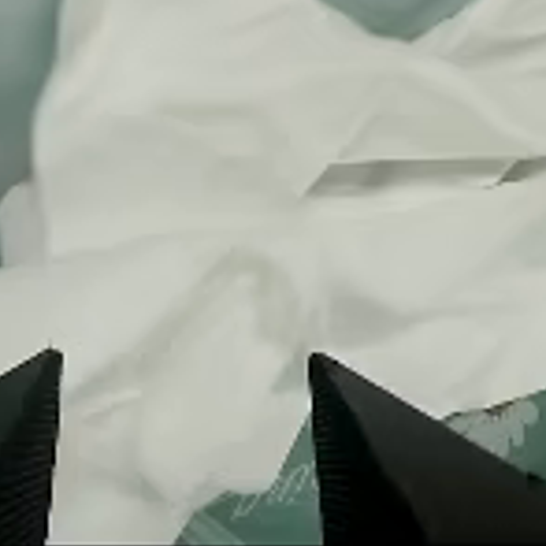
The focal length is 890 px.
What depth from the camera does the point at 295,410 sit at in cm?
41.1

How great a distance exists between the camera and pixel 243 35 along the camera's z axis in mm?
325

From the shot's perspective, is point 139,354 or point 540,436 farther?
point 540,436

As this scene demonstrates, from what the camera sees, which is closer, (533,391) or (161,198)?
(161,198)

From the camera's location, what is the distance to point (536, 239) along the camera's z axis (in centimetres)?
51.7

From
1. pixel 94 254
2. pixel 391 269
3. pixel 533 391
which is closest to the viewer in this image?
pixel 94 254

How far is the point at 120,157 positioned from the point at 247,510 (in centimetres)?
18.6

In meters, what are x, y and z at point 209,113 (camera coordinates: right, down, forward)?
(-0.023, -0.059, 0.325)

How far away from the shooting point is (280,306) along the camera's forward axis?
1.258ft

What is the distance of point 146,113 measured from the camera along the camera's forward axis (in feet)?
1.00

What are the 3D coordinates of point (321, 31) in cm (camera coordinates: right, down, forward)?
(1.9, -9.5, 35.2)

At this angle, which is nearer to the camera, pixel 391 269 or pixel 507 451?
pixel 391 269

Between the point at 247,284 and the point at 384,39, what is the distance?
4.70 inches

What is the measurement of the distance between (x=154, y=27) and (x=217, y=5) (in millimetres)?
28

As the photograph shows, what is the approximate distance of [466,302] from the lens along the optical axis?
1.585 ft

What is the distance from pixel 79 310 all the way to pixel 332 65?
0.14 meters

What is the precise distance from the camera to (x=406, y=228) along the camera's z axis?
1.414ft

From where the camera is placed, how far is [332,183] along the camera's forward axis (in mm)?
384

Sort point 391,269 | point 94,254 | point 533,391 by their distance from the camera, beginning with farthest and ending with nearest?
point 533,391 > point 391,269 > point 94,254

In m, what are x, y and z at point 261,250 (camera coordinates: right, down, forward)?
(-0.005, -0.009, 0.366)

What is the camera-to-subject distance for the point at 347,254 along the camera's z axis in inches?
15.93

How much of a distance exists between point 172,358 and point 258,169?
0.268ft

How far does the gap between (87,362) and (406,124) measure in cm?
18.3
